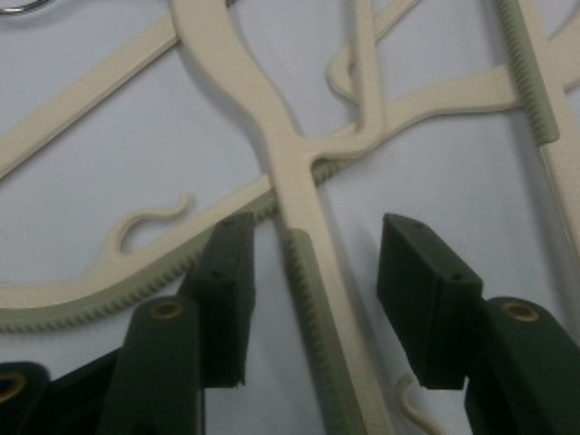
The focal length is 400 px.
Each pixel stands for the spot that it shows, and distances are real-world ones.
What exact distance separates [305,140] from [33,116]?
0.294 feet

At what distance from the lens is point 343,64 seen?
5.35 inches

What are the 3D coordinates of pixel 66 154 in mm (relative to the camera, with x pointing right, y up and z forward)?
(-72, 20, 124)

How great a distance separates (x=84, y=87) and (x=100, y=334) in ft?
0.269

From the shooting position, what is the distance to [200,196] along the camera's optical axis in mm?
120

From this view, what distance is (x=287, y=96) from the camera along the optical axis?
13.3 cm

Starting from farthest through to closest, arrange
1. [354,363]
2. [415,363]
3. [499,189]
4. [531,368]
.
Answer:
[499,189] → [354,363] → [415,363] → [531,368]

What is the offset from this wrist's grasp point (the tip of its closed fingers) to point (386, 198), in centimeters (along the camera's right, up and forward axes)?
(2.3, 1.2, 0.7)

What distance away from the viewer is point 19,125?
0.411 feet

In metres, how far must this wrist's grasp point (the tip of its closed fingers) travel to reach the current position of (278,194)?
0.017

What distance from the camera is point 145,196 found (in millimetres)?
120

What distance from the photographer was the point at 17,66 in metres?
0.136

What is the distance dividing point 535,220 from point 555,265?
0.014 meters

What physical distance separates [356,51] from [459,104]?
0.128 ft

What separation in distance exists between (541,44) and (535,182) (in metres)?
0.052

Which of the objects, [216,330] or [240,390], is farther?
[240,390]

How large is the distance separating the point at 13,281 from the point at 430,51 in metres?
0.152

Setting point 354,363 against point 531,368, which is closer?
point 531,368

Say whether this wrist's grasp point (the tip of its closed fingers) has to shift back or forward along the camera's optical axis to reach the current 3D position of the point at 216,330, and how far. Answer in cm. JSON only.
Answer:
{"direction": "back", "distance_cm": 4.3}

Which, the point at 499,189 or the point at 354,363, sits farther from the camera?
the point at 499,189

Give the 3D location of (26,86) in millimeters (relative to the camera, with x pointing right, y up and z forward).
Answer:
(-91, 45, 133)

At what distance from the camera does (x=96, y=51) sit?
0.139 metres

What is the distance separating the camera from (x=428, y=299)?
0.234 feet

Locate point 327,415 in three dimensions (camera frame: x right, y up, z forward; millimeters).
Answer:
(9, -50, 99)

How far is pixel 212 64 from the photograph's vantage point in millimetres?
133

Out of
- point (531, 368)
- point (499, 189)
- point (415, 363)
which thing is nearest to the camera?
point (531, 368)

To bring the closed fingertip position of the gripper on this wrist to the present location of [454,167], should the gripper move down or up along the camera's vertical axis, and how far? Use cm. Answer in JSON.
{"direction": "up", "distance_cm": 2.2}
